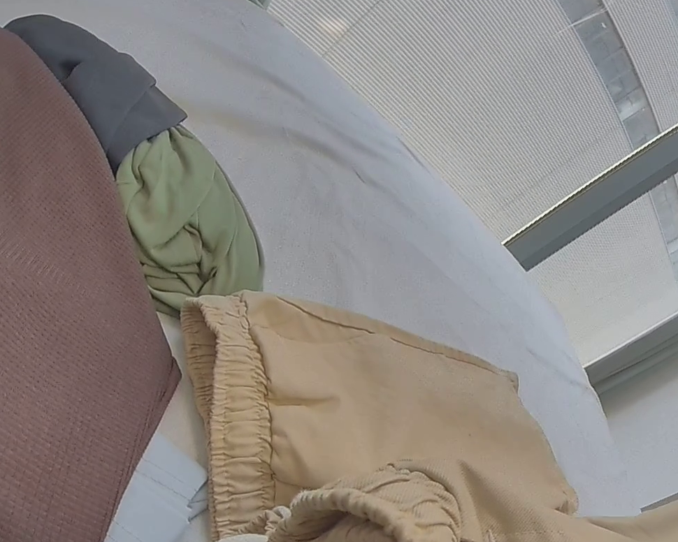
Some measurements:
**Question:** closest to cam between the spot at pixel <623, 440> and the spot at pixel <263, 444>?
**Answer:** spot at pixel <263, 444>

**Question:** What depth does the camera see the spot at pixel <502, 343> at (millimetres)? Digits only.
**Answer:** 579

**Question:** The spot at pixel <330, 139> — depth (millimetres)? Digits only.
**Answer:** 568

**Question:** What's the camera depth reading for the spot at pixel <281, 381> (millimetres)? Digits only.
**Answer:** 183

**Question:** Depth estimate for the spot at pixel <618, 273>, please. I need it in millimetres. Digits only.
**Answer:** 1371

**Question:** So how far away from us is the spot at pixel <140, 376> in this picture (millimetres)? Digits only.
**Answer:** 158

